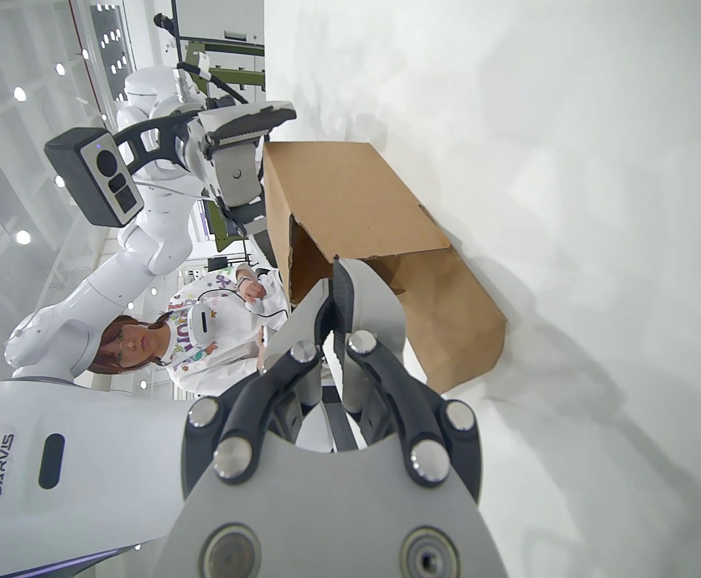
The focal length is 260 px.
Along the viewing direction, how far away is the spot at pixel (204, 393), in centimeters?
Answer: 89.0 centimeters
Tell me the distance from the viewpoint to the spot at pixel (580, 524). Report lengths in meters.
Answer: 0.088 meters
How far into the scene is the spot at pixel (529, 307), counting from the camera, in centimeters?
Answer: 10.3 centimeters
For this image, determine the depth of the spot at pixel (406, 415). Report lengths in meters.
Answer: 0.063 meters
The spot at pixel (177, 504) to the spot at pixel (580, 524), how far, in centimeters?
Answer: 51.5 centimeters
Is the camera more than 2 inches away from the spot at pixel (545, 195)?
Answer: yep
